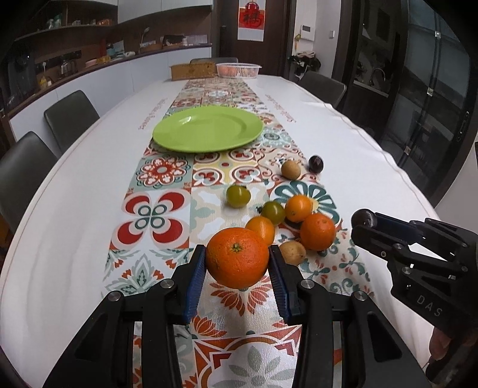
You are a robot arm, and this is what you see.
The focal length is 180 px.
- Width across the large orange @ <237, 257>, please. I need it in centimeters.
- 3.8 cm
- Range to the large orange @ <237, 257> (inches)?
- 3.9 in
